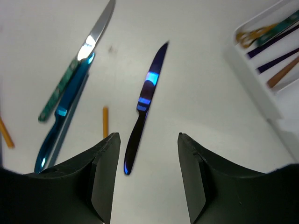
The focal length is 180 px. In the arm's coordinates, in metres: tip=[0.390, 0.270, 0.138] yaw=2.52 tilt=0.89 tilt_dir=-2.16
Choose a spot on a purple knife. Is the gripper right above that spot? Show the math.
Purple knife: pixel (144, 105)
Where the gripper would land: (153, 127)
Gap right in the picture ≈ -0.012 m
Gap up in the picture ≈ 0.034 m
Picture right, in the arm's axes = (cos(yaw), sin(yaw)) = (cos(2.52), sin(2.52)) = (-0.813, 0.582)
Picture up, in the arm's axes = (-sin(yaw), cos(yaw)) = (-0.582, -0.813)
Move = gap right × picture right + gap up × picture up = -0.012 × (-0.813, 0.582) + 0.034 × (-0.582, -0.813) = (-0.010, -0.035) m
Goal = tip + move = (0.390, 0.270) + (-0.010, -0.035) = (0.380, 0.235) m
Distance to move = √((-0.010)² + (-0.035)²) = 0.036 m
Lined up (within 0.02 m)? 0.036 ≥ 0.02, so no
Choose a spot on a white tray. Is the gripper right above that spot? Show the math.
White tray: pixel (252, 70)
Where the gripper would land: (153, 127)
Gap right in the picture ≈ 0.131 m
Gap up in the picture ≈ 0.076 m
Picture right, in the arm's axes = (cos(yaw), sin(yaw)) = (cos(2.52), sin(2.52)) = (-0.813, 0.582)
Picture up, in the arm's axes = (-sin(yaw), cos(yaw)) = (-0.582, -0.813)
Move = gap right × picture right + gap up × picture up = 0.131 × (-0.813, 0.582) + 0.076 × (-0.582, -0.813) = (-0.151, 0.014) m
Goal = tip + move = (0.390, 0.270) + (-0.151, 0.014) = (0.239, 0.284) m
Distance to move = √((-0.151)² + 0.014²) = 0.152 m
Lined up (within 0.02 m)? 0.152 ≥ 0.02, so no
